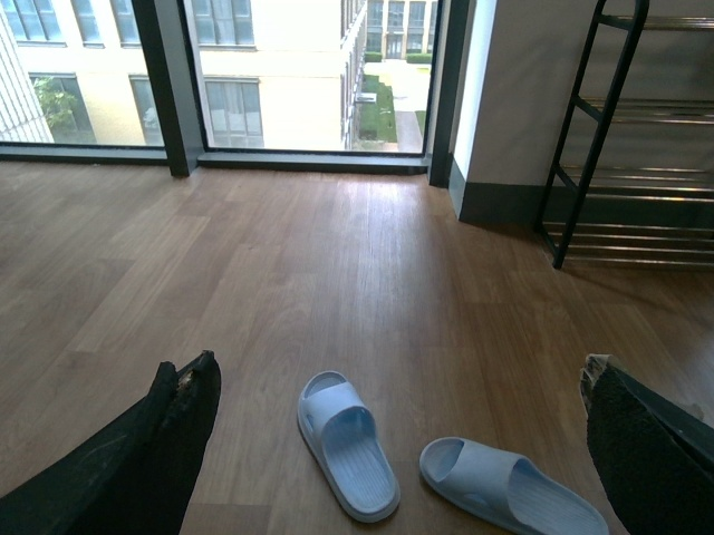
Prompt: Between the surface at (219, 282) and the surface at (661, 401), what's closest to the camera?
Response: The surface at (661, 401), by the look of it.

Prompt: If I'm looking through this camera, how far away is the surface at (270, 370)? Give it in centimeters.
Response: About 74.8cm.

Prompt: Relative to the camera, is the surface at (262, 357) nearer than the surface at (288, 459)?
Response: No

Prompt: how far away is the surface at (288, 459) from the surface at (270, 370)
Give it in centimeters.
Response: Looks like 16.7cm.

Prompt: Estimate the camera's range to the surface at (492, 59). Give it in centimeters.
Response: About 100.0cm.

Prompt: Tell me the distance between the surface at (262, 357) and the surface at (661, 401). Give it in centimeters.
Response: Straight line: 73.4cm.

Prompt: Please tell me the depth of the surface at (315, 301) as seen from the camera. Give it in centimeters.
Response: 90.7cm, roughly.

